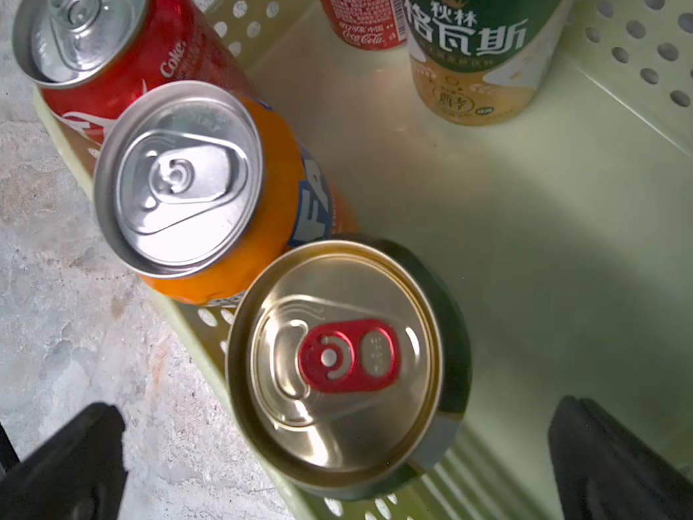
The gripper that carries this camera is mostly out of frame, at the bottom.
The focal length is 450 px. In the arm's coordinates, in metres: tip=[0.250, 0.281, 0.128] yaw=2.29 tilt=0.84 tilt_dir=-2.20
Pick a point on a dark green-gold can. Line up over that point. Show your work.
Dark green-gold can: pixel (339, 362)
Where the gripper would land: (359, 491)
Error right in the image ≈ -0.005 m
Error up in the image ≈ 0.027 m
Image right, in the arm's axes = (cos(yaw), sin(yaw)) = (cos(2.29), sin(2.29)) = (-0.659, 0.752)
Image up, in the arm's axes = (-sin(yaw), cos(yaw)) = (-0.752, -0.659)
Move = error right × image right + error up × image up = -0.005 × (-0.659, 0.752) + 0.027 × (-0.752, -0.659) = (-0.017, -0.022) m
Goal = tip + move = (0.250, 0.281) + (-0.017, -0.022) = (0.233, 0.259) m
Length of the move = √((-0.017)² + (-0.022)²) = 0.028 m
Already lined up (within 0.02 m)? 0.028 ≥ 0.02, so no
